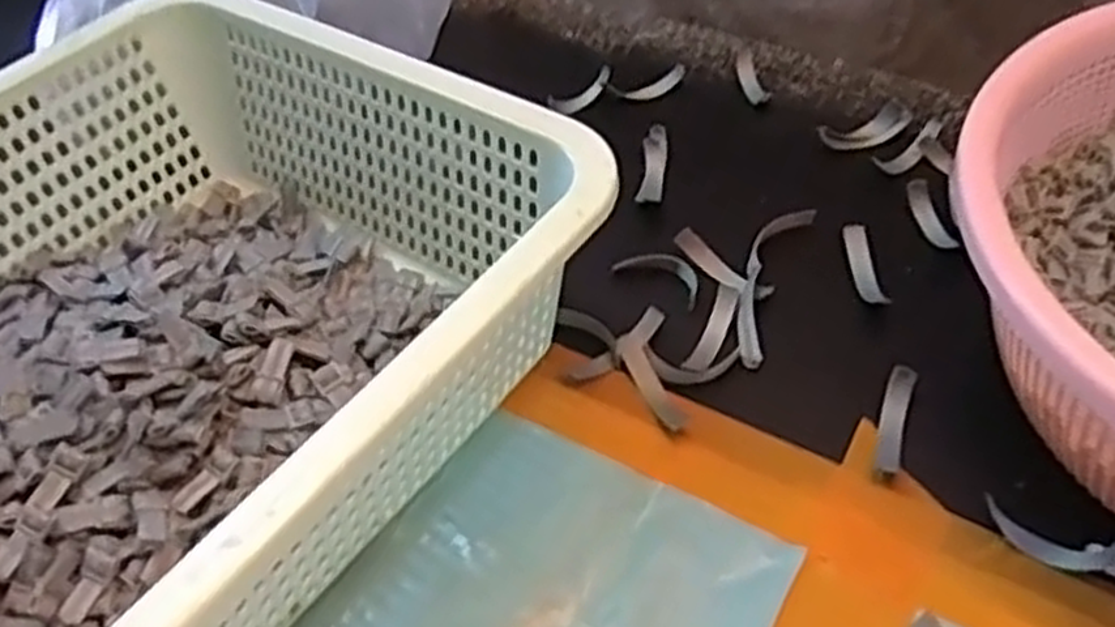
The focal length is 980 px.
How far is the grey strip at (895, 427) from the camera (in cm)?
38.6
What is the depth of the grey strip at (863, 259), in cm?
44.3
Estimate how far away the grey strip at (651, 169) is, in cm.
50.2
